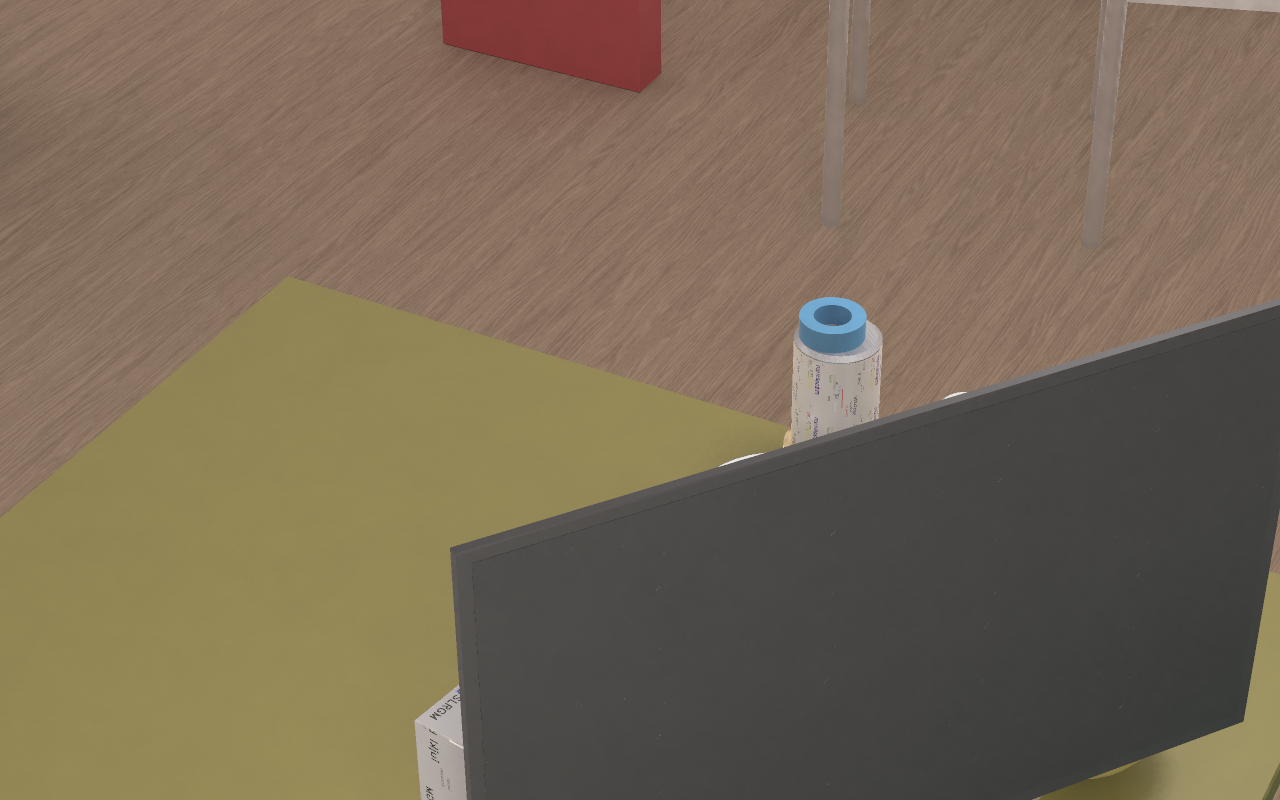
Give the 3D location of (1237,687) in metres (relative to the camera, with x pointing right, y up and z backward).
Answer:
(0.412, -0.198, -1.773)

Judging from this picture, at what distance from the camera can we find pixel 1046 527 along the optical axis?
159.4 cm

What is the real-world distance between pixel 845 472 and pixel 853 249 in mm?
2262

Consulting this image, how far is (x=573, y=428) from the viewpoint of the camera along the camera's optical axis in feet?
7.49

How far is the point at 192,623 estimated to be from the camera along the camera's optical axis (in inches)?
81.51

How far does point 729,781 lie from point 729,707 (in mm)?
62

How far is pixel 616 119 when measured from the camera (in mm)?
4049

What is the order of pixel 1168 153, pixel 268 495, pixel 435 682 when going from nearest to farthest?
pixel 435 682 → pixel 268 495 → pixel 1168 153

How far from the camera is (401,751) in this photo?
1946 mm

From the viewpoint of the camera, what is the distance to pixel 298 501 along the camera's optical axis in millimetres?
2200

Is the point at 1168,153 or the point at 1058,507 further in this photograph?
the point at 1168,153

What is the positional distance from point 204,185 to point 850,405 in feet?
6.47

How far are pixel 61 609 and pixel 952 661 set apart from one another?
2.666 ft

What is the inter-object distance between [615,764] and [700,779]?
6.8cm

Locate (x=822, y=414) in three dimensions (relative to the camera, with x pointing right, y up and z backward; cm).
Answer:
(15.3, -1.2, -214.8)

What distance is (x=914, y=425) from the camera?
1.50 meters

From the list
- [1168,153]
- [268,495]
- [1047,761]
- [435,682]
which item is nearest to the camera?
[1047,761]

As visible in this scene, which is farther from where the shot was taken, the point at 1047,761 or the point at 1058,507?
the point at 1047,761

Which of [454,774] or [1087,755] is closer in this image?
[454,774]

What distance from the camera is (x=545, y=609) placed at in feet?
4.73

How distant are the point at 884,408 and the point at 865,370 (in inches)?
50.63

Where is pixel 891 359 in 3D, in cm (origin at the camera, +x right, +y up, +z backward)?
(34.3, 5.5, -349.8)

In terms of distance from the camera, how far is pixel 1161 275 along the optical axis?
366.4 cm
